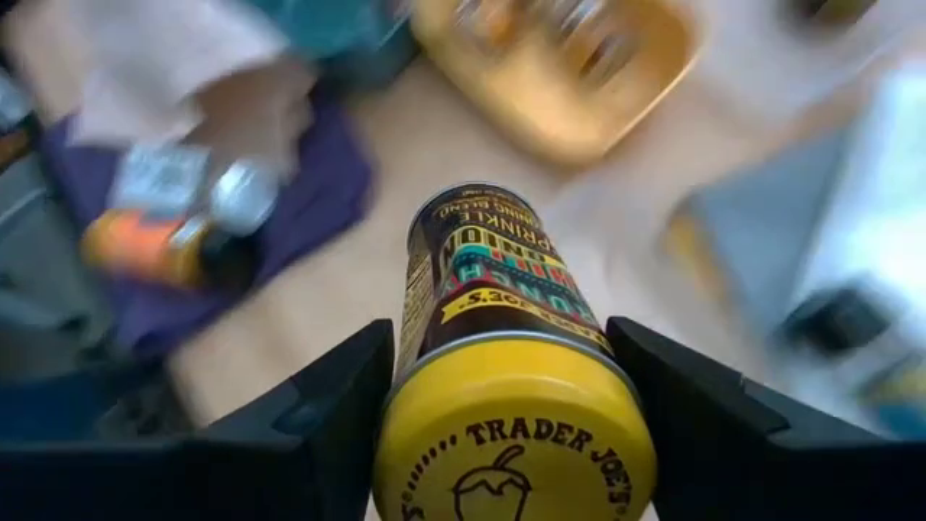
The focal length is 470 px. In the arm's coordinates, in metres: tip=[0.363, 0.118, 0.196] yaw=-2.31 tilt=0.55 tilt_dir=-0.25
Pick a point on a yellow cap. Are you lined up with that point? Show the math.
Yellow cap: pixel (510, 433)
Spot straight below the gripper: (506, 341)
Gap right in the picture ≈ 0.008 m
Gap up in the picture ≈ -0.012 m
Picture right, in the arm's axes = (cos(yaw), sin(yaw)) = (cos(-2.31), sin(-2.31)) = (-0.674, -0.739)
Picture up, in the arm's axes = (-sin(yaw), cos(yaw)) = (0.739, -0.674)
Move = gap right · picture right + gap up · picture up = 0.008 · (-0.674, -0.739) + (-0.012) · (0.739, -0.674) = (-0.014, 0.002) m
Goal = tip + move = (0.363, 0.118) + (-0.014, 0.002) = (0.349, 0.120) m
Length of the move = √((-0.014)² + 0.002²) = 0.014 m
Lined up (within 0.02 m)? 0.014 < 0.02, so yes
